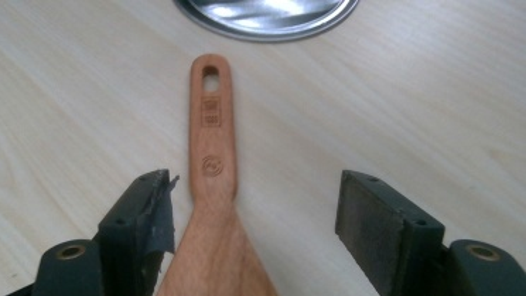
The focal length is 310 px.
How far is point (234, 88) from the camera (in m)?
0.187
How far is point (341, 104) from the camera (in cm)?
18.2
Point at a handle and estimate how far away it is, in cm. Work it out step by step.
Location: (212, 155)
Opposite edges: (189, 129), (232, 127)
Size in the image = √((232 - 189)² + (129 - 127)²) = 43 px
Actual size ≈ 2.3 cm
Depth = focal length · actual size / size in the image = 310 · 2.3 / 43 = 16.6 cm
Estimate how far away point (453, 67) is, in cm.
19.2
